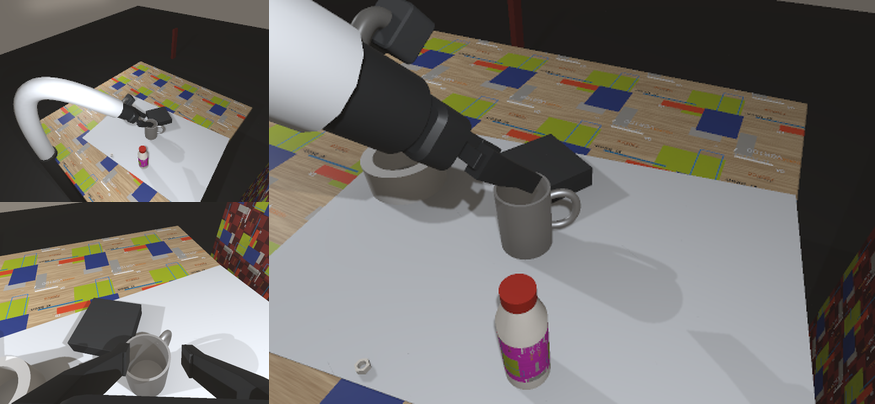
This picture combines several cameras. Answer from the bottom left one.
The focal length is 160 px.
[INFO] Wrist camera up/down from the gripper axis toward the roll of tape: down
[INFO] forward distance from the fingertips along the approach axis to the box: 5.6 inches
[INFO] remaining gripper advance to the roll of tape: 3.7 inches
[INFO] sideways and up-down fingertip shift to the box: 3.4 inches to the left, 0.3 inches up
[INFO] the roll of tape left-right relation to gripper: left
